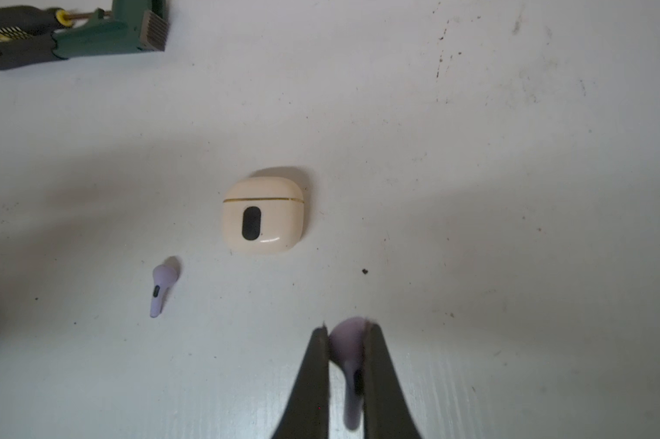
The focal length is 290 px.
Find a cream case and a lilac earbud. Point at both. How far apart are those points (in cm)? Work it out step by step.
Cream case: at (263, 205), depth: about 17.7 cm
Lilac earbud: at (165, 275), depth: about 19.7 cm
Offset in the image plane: about 8.6 cm
Depth offset = 19.7 - 17.7 = 2.0 cm
Straight-line distance = sqrt(offset in the image plane^2 + depth offset^2) = sqrt(8.6^2 + 2.0^2) = 8.8 cm
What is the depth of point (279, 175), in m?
0.204
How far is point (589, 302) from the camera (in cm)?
14.6
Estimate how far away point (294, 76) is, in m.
0.222
